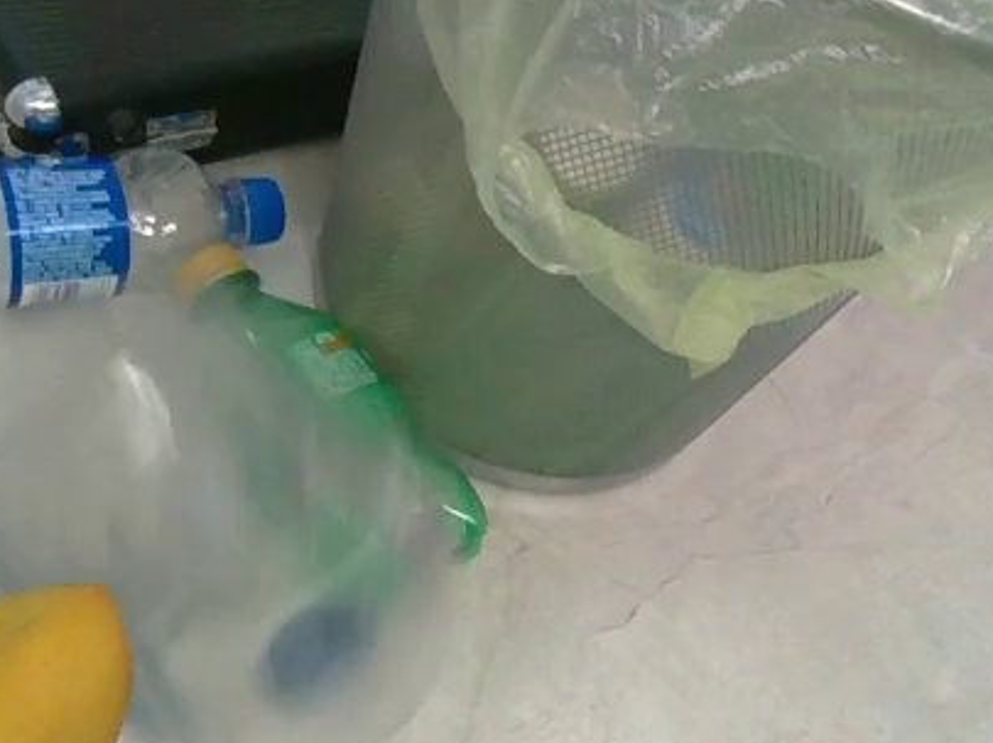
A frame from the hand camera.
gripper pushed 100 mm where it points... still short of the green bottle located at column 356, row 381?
yes

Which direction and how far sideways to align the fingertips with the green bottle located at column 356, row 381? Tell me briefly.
90 mm left.

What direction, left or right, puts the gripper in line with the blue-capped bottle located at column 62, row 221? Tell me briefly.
The blue-capped bottle located at column 62, row 221? left.

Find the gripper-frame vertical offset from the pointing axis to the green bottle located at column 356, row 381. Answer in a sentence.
Shift 119 mm down.

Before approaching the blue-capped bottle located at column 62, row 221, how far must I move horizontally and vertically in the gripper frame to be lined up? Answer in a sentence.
It's 199 mm left and 66 mm down.

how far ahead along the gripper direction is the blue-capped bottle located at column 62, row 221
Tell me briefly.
Around 260 mm forward.

